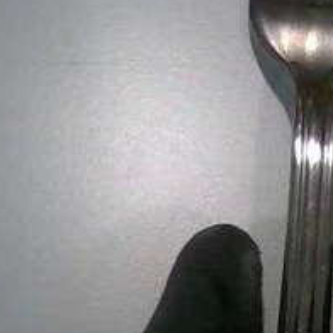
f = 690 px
The segment joining the spot at (309, 74) and the fork at (322, 5) has a length of 1.1 cm.
Of the spot at (126, 61) and the spot at (226, 311), the one farther from the camera is the spot at (126, 61).
The spot at (272, 85) appears at a camera distance of 11.5 cm.
The estimated depth of the spot at (280, 61) from the camera is 11.0 cm.
Judging by eye, the fork at (322, 5) is 10.9 cm from the camera.
Seen from the camera, the spot at (309, 74) lies at a depth of 10.8 cm.
Looking through the camera, the spot at (111, 306) is about 10.8 cm away.
